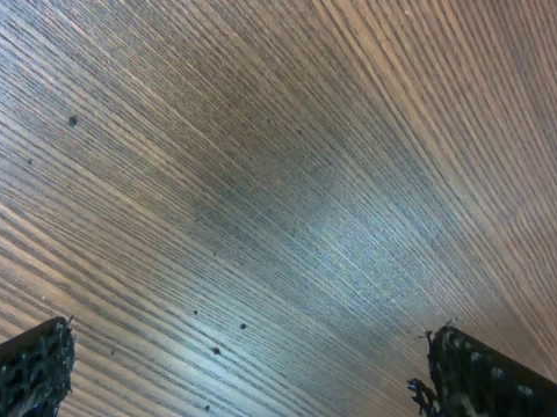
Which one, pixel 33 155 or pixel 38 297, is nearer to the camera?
pixel 33 155

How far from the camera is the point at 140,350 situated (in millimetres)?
169

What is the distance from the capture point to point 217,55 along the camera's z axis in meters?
0.120

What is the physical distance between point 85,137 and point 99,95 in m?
0.015

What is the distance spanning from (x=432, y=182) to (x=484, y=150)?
0.085ft

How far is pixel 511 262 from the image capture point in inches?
8.10

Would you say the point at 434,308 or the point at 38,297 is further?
the point at 434,308

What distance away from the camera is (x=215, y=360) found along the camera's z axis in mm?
184

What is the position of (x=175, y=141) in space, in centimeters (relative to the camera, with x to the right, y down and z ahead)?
(-3.6, -2.3, 12.9)

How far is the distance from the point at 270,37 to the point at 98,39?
5.3 centimetres

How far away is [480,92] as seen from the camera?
0.152 m

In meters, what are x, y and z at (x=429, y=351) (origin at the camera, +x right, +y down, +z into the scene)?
(0.085, 0.081, 0.217)

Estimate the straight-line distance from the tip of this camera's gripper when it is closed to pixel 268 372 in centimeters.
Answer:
11.6

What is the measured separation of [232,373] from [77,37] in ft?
0.536

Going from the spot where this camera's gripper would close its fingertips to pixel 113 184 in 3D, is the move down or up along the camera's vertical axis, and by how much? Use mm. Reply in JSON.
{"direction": "up", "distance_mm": 42}

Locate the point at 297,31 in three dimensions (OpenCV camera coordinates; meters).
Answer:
(0.006, -0.058, 0.123)

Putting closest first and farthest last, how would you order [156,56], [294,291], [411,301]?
[156,56] < [294,291] < [411,301]

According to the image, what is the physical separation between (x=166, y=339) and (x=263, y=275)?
0.055m

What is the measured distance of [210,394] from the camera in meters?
0.195

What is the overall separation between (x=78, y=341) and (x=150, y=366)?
36mm

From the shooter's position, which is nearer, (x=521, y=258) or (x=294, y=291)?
(x=294, y=291)

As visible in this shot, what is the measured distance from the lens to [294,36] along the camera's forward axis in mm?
124

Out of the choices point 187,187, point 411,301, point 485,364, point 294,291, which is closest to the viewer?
point 485,364

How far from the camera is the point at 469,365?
0.083 m

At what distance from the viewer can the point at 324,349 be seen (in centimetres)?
20.0

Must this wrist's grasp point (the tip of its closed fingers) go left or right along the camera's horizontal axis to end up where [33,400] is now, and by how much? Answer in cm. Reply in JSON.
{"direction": "left", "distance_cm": 4.8}

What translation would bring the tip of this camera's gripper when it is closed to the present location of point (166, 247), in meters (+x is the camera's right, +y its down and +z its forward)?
(-0.038, -0.019, 0.053)
